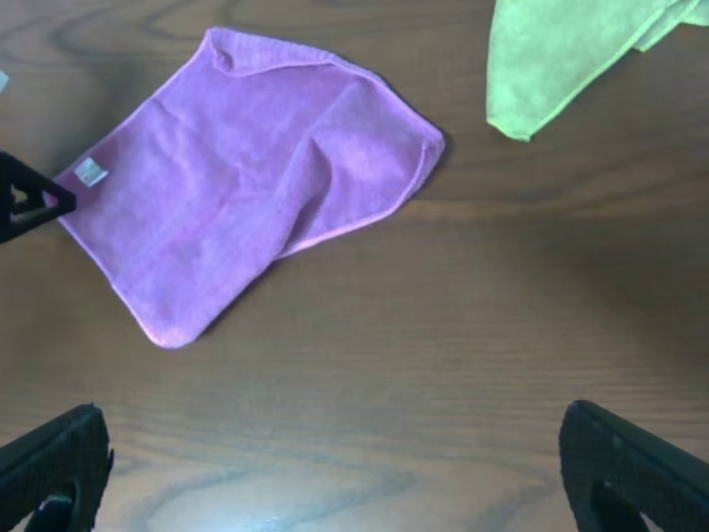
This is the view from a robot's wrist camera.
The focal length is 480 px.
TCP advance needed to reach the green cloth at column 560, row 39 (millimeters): 342
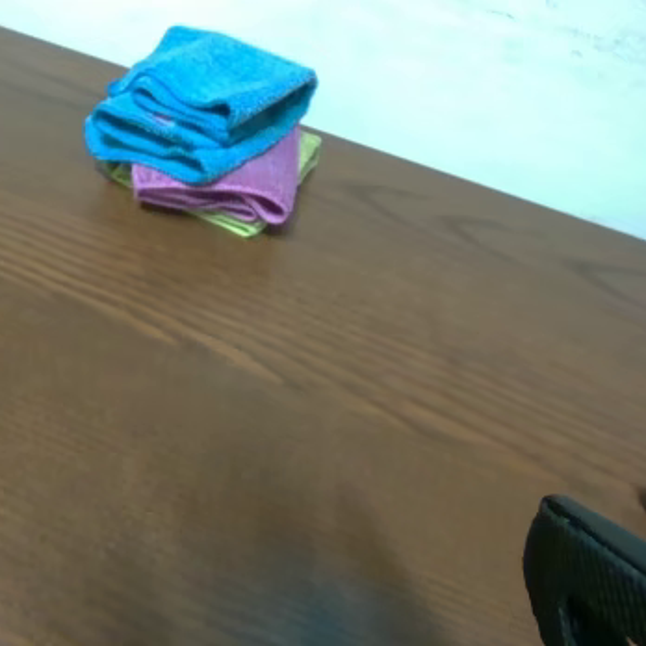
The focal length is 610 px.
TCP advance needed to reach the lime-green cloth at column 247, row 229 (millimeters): 334
